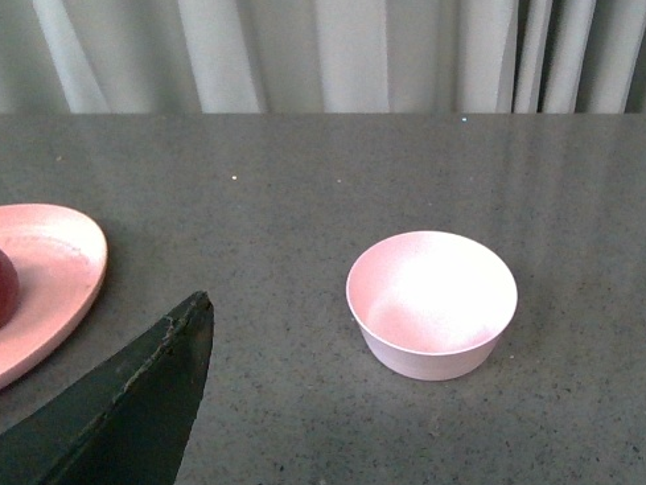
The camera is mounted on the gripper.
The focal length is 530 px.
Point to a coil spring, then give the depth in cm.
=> I can't spot any coil spring.
How long is a straight line from the fingertips to the bowl near (431, 305)?
=> Around 33.6 centimeters
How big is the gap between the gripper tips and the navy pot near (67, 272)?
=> This image doesn't seem to have a navy pot in it.
